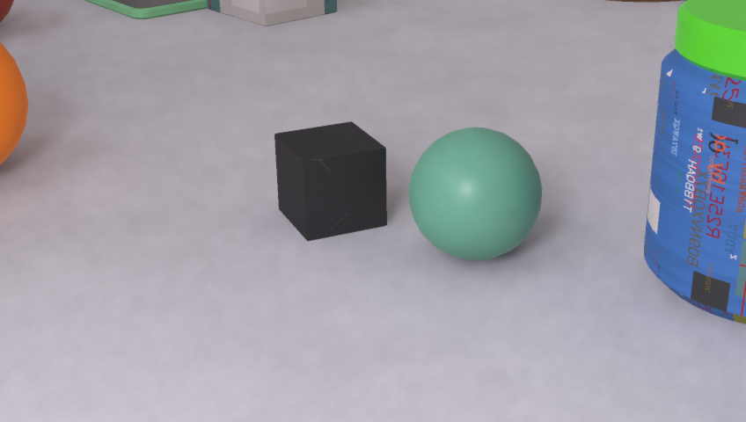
[INFO] the ball at (475, 193) distance from lens (cm): 36.3
[INFO] the point at (694, 61) vs the block at (331, 180) closest: point at (694, 61)
[INFO] the point at (464, 194) depth (cm): 36.4
[INFO] est. distance the block at (331, 180) to the point at (464, 194) (cm): 6.3
[INFO] distance from camera to the point at (540, 214) (cm): 43.0
[INFO] closer: the point at (667, 115) or the point at (341, 170): point at (667, 115)
[INFO] distance camera to the point at (285, 6) (cm): 73.9
[INFO] viewer distance to the point at (668, 253) (cm): 35.5
